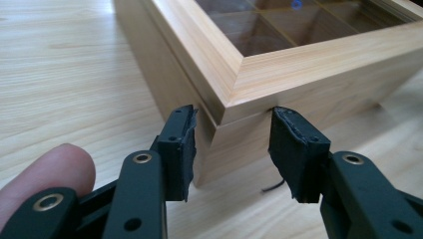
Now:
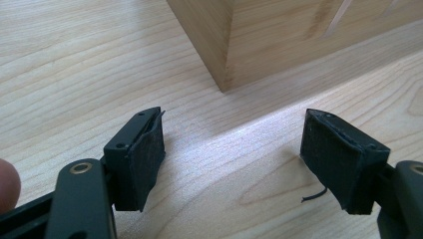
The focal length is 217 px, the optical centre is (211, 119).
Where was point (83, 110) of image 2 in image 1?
hidden
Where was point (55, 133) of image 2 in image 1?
hidden
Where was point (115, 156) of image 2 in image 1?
on the gripper
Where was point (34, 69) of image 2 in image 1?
[19, 150]
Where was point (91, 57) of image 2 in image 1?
[74, 140]
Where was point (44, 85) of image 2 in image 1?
[27, 167]
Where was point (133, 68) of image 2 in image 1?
[110, 153]
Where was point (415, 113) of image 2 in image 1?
hidden
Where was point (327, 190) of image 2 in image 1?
on the gripper
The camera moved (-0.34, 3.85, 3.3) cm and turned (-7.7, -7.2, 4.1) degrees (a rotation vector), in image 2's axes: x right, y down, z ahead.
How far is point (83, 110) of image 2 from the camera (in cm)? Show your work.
Match in image 1: hidden, so can't triangulate
Depth by eye ~ 11.5 cm
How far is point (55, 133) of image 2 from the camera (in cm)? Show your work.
Match in image 1: hidden, so can't triangulate
Depth by eye ~ 10.8 cm
